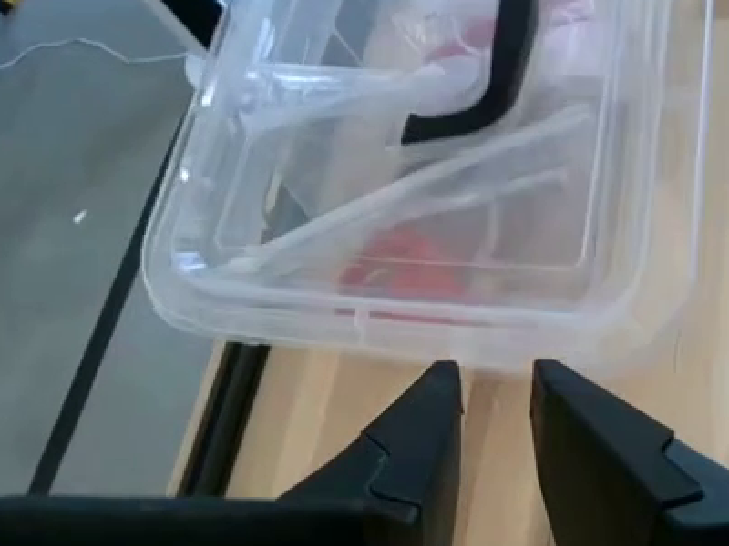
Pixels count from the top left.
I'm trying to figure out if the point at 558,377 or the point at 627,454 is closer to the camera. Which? The nearer one is the point at 627,454.
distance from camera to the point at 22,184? Looks like 2151 mm.
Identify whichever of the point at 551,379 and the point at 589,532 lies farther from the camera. The point at 551,379 is further away.
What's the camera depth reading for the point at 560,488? Roughly 82 mm.
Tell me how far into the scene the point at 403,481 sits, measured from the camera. The point at 403,481 sits about 63 mm away.
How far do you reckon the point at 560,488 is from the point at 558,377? 18 mm
